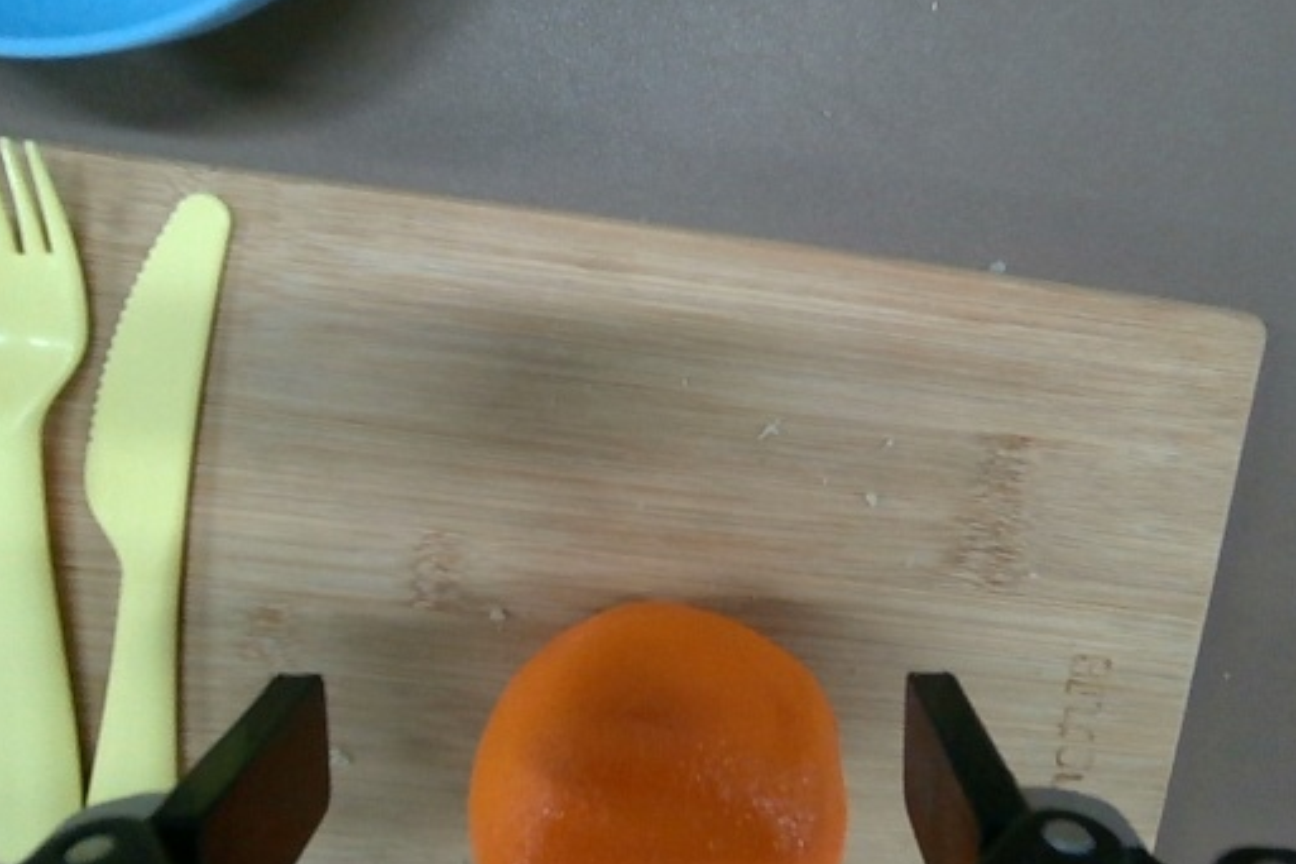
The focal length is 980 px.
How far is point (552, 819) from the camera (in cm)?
17.1
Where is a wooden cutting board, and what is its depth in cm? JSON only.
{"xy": [488, 425], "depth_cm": 21.3}
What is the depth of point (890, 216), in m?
0.227
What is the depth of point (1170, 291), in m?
0.233
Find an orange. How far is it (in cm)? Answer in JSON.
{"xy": [658, 779], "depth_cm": 17.2}
